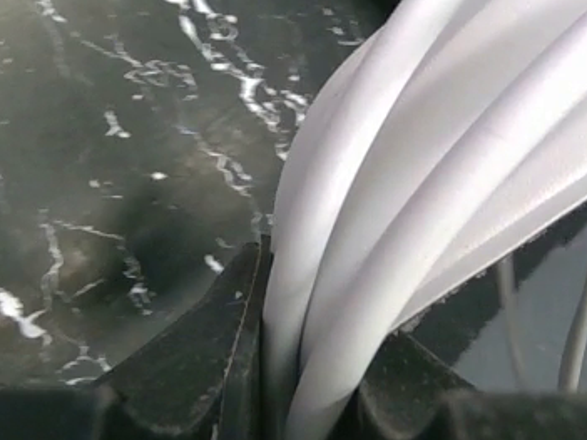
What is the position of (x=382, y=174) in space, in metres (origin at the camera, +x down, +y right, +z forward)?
(-0.006, 0.011, 0.089)

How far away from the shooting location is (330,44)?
1.442 ft

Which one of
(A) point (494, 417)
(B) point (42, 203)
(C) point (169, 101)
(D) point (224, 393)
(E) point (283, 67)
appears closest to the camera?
(A) point (494, 417)

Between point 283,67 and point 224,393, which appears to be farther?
point 283,67

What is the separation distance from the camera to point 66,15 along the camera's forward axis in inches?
14.08

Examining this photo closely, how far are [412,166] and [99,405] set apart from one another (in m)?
0.061

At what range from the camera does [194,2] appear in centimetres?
39.2

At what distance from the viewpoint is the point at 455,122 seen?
87mm

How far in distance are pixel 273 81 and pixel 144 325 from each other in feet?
0.510

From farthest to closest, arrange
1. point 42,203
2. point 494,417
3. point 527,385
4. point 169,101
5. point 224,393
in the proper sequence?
point 527,385 > point 169,101 > point 42,203 > point 224,393 > point 494,417

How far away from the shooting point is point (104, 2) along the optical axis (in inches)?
14.45

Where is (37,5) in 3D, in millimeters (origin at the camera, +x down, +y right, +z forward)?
(-106, -126, 350)

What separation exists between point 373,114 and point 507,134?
0.016 metres

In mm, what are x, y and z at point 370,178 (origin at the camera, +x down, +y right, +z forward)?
(-5, 10, 90)

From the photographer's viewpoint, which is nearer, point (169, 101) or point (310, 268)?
point (310, 268)

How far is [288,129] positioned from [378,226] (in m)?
0.342

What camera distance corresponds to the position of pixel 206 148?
0.401m

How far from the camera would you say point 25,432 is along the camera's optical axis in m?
0.033

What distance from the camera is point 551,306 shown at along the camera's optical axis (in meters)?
0.553

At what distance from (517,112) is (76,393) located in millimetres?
58

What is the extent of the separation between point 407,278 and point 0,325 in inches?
12.27

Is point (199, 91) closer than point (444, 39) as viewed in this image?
No

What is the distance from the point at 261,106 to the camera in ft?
1.368
